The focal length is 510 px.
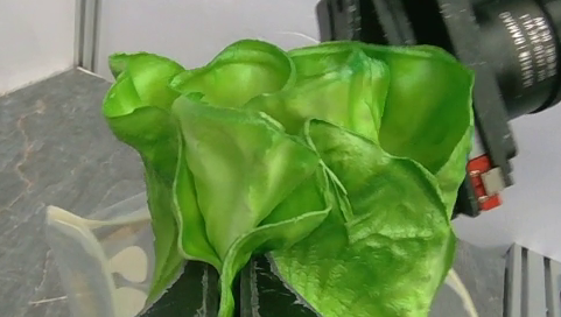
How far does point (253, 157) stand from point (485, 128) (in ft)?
0.37

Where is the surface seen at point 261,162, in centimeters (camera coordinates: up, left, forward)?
(-0.1, 0.4, 10.3)

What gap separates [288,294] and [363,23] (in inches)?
5.10

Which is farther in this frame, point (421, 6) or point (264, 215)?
point (421, 6)

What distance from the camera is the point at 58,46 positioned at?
78.5 cm

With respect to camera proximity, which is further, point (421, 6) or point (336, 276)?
point (421, 6)

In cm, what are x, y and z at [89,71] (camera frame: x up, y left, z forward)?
(14.1, 31.3, 80.6)

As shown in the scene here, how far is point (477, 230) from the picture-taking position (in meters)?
0.71

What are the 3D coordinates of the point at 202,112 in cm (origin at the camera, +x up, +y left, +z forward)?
(1.0, 1.7, 10.9)

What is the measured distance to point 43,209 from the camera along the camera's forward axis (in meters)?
0.52

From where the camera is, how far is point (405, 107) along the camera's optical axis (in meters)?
0.14

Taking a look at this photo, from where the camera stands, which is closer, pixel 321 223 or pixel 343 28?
pixel 321 223

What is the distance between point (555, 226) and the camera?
680mm

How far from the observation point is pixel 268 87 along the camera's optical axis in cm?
12.8

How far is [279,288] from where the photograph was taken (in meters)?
0.10

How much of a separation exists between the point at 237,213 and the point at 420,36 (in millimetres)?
127

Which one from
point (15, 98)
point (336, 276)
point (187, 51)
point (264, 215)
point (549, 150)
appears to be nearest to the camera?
point (264, 215)

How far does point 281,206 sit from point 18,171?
0.54 meters

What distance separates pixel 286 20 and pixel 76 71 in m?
0.35

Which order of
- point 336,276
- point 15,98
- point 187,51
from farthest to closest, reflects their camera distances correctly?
point 187,51
point 15,98
point 336,276

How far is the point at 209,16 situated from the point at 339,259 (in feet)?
2.19

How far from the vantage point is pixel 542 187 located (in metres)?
0.67

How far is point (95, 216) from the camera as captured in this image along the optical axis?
0.53 metres
